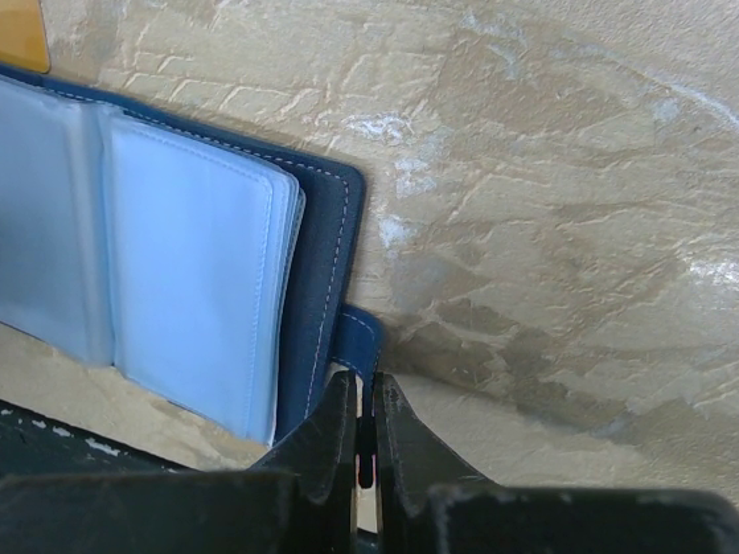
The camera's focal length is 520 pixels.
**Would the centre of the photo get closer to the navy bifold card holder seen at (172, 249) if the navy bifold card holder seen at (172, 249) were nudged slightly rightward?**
yes

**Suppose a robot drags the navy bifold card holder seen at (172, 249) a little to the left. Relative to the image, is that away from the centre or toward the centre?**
away from the centre

